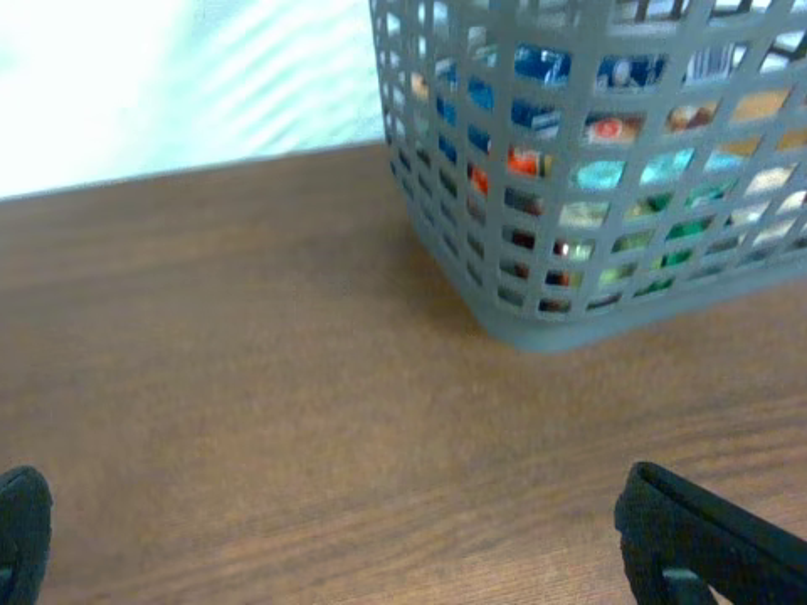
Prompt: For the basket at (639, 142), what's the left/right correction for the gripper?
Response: right 4.6 inches

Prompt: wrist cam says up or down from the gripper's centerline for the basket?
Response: up

